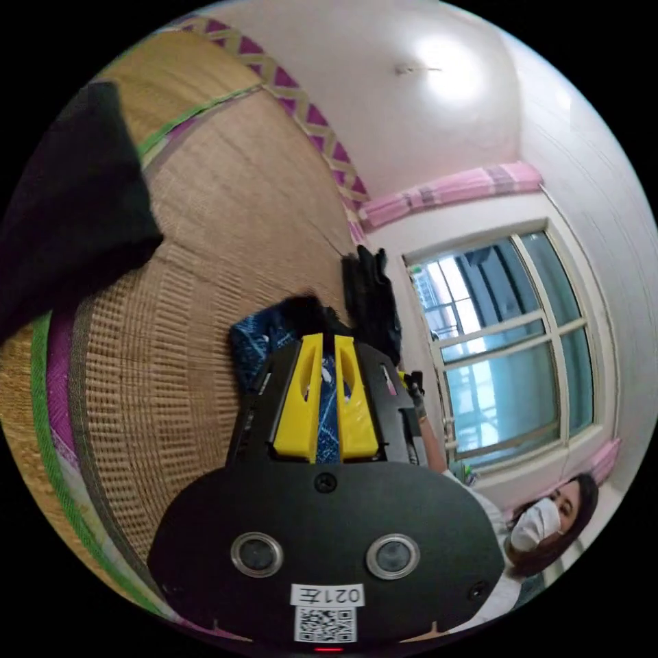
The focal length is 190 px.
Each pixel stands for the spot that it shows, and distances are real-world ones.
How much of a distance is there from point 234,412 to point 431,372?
1516 millimetres

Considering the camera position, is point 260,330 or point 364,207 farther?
point 364,207

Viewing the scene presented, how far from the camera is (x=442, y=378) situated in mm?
1447

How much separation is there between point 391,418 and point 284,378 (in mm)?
51

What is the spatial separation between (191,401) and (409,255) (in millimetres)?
1934

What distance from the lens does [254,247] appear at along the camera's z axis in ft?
1.033

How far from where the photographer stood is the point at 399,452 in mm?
59

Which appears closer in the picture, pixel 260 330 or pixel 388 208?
pixel 260 330

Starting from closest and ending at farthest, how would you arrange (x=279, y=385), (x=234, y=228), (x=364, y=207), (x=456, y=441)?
(x=279, y=385)
(x=234, y=228)
(x=456, y=441)
(x=364, y=207)

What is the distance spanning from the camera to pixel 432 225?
5.127ft

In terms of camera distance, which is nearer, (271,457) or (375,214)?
(271,457)

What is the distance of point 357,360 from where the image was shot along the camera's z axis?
0.102 metres

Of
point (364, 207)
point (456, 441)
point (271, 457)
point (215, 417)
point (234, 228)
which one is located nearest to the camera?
point (271, 457)

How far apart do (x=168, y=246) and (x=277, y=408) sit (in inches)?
9.28

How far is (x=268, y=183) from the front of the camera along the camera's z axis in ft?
1.312

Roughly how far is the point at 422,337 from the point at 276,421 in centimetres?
159.4

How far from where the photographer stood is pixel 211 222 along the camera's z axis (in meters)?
0.230

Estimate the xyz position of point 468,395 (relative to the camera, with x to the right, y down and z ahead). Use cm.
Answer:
(118.4, 52.1, 137.7)

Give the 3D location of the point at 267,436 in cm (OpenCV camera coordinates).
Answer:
(-2.4, 3.7, 6.4)

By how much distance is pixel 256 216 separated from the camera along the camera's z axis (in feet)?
1.098

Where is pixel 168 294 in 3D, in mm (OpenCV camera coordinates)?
(-178, -44, 164)

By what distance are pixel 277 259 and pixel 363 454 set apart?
391 mm

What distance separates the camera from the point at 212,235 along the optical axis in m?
0.231
